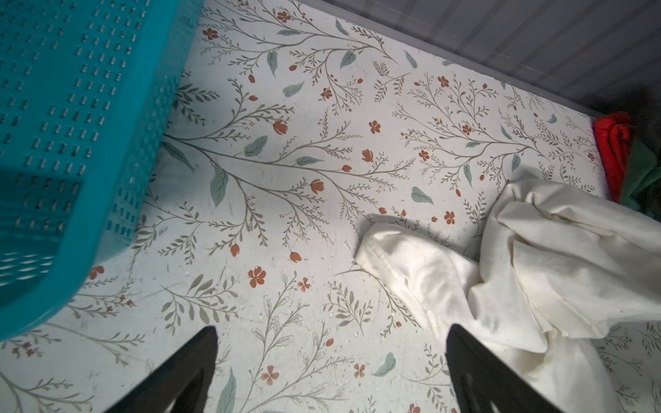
When the teal basket at pixel x=93, y=57 is dragged toward the photo's centre, which side of it trails, right or left? -> Left
Drag the white cloth at pixel x=565, y=276 horizontally toward the nearest side edge of the frame. Which of its sides is at the front, left or right? -> Right
